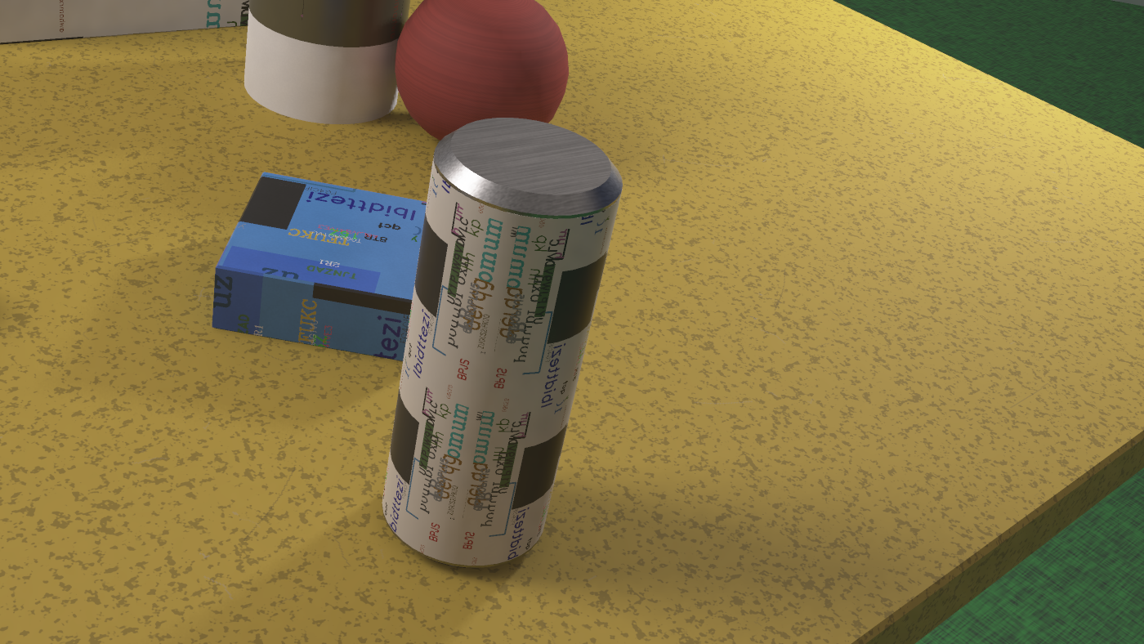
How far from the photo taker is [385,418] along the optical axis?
19.72 inches

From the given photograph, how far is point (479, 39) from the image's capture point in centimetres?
63.8

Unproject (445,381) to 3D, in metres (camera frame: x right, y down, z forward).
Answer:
(-0.036, 0.017, 0.406)

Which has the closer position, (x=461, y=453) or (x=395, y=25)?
(x=461, y=453)

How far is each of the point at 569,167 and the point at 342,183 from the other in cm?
26.8

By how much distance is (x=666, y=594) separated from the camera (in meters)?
0.452

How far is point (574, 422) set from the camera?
52.0 cm

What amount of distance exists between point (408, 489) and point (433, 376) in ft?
0.145

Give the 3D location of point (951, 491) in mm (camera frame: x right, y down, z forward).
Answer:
(141, 63, 528)

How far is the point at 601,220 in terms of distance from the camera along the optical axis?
0.385m

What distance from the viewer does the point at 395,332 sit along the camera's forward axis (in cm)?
52.4

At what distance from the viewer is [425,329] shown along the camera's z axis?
0.405m

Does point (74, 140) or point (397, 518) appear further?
point (74, 140)

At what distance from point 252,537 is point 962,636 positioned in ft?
4.458

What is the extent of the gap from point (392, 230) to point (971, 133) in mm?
412

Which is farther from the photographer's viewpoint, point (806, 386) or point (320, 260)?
point (806, 386)

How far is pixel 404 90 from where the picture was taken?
66.2cm
